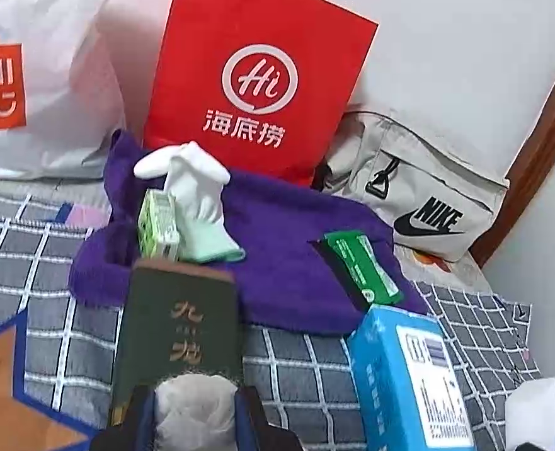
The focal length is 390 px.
What's the camera depth reading for the small green carton at x=157, y=225? -> The small green carton at x=157, y=225 sits about 30.5 cm away.
Depth estimate for the white Miniso bag at x=17, y=45, please. -> About 25.7 cm from the camera.
Which object lies further away from the lens, the surface at x=64, y=40 or the crumpled white tissue wad at x=194, y=416? -> The surface at x=64, y=40 is further.
I want to know how far the green pack at x=364, y=271 is from the dark green box at x=178, y=341. -> That's roughly 29.1 cm.
Guess how far the blue tissue box at x=411, y=397 is from the lens. -> Somewhere near 27.0 cm.
Given 30 cm, is the purple towel at x=263, y=252 nearer the camera than that? -> nope
How far back from the lens is the beige Nike bag at x=421, y=196? -> Its depth is about 54.0 cm.
For the red paper bag at x=257, y=70 and the dark green box at x=178, y=341, which is farther from the camera? -> That would be the red paper bag.
